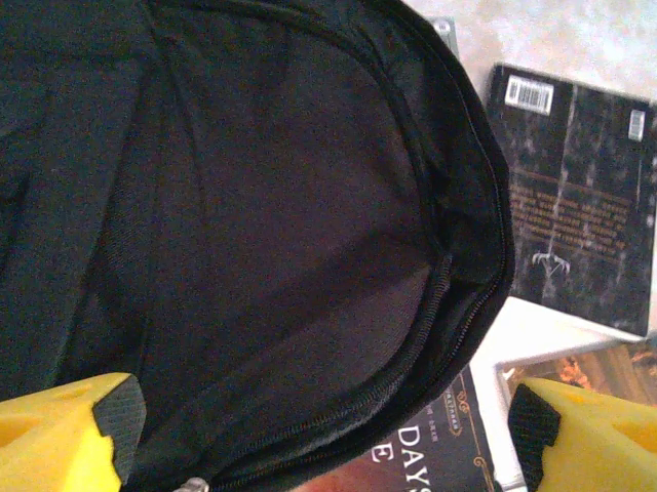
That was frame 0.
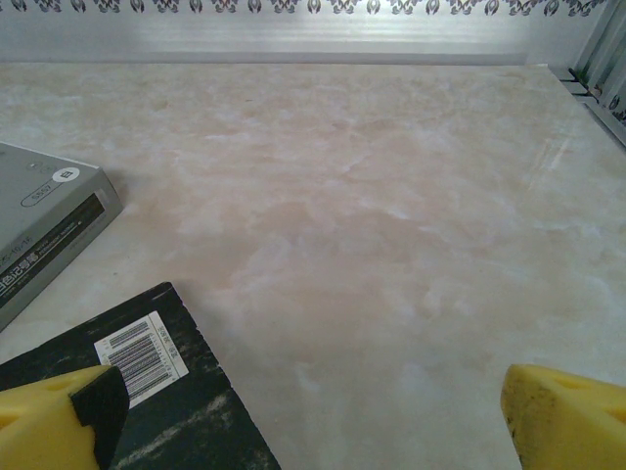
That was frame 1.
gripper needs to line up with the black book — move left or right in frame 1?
Left
